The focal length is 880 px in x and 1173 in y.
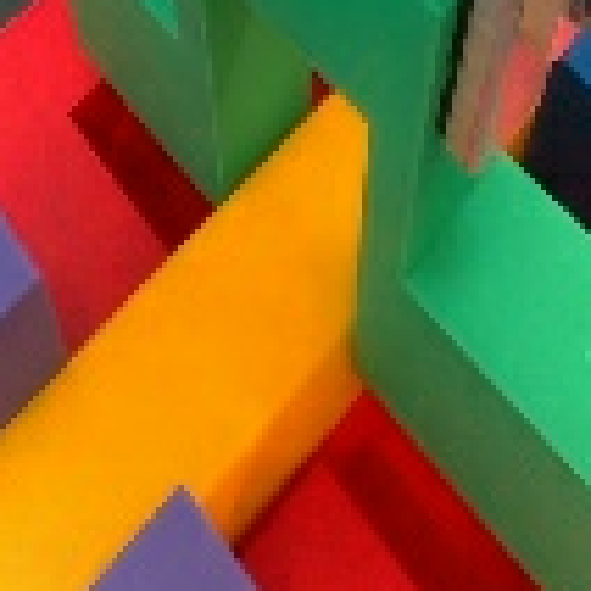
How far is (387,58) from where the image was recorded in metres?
0.13

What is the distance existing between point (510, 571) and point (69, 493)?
12.5cm

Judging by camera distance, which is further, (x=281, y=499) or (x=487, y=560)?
(x=487, y=560)

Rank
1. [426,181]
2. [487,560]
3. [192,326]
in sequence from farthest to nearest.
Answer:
[487,560]
[192,326]
[426,181]

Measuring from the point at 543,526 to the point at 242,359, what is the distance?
64 millimetres

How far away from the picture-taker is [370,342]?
0.628ft

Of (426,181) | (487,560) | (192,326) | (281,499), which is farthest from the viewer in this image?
(487,560)

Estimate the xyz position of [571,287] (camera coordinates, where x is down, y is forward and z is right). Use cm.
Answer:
(-0.2, 16.6, 5.2)

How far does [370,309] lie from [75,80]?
0.370 feet

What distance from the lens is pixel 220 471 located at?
0.18m

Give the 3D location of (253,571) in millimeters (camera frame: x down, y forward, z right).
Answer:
(45, 201, -9)

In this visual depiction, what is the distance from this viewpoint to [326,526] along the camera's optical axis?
205 mm

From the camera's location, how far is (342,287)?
19.4 centimetres

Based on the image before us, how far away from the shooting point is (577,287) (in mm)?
166

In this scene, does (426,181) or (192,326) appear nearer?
(426,181)

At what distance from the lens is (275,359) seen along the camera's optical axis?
187mm

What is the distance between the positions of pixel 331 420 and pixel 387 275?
5.6 cm

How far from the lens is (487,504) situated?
18.9 centimetres

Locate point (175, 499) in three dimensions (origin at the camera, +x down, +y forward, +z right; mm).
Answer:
(25, 148, -20)

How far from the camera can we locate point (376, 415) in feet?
0.84

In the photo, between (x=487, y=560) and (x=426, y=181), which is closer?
(x=426, y=181)

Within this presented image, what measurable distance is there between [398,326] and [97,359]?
0.06m

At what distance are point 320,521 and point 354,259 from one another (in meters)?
0.05
